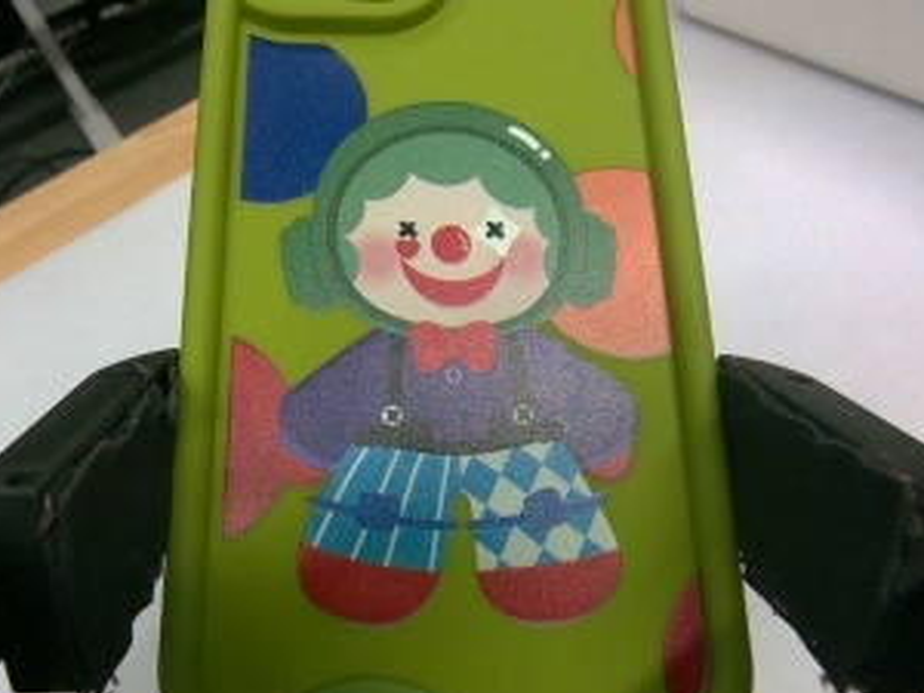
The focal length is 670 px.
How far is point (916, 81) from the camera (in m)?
0.279
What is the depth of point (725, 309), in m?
0.247
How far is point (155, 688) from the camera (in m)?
0.204
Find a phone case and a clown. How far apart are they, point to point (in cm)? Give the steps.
Phone case: pixel (457, 574), depth ≈ 8.2 cm
Clown: pixel (451, 241), depth ≈ 9.1 cm
Offset in the image plane ≈ 4.2 cm
Depth offset = 9.1 - 8.2 = 0.9 cm
Total distance = √(offset in the image plane² + depth offset²) = √(4.2² + 0.9²) = 4.3 cm
